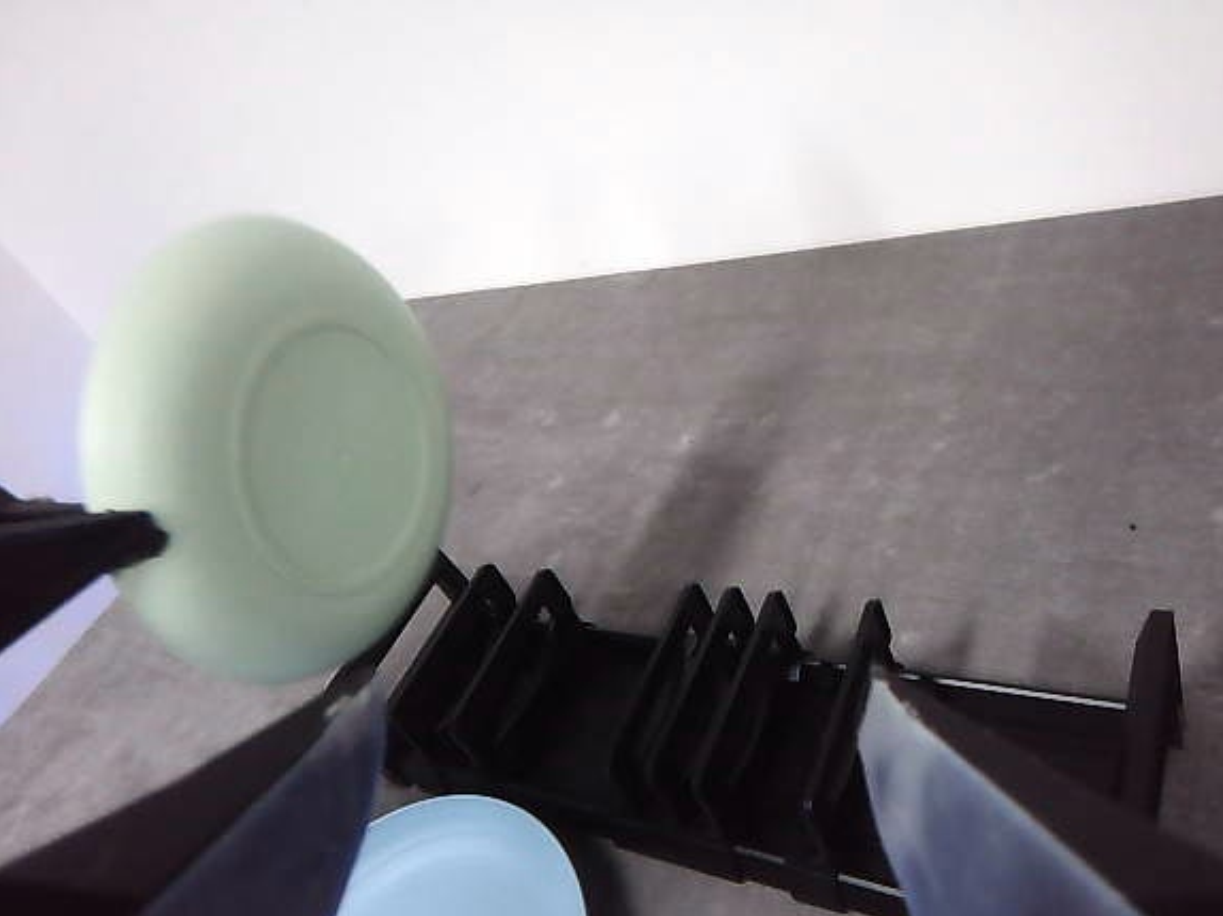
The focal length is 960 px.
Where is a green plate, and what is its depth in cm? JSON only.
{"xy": [265, 410], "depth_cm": 36.9}
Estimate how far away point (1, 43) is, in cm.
103.1
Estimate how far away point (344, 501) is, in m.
0.402
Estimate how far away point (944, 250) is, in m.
0.724
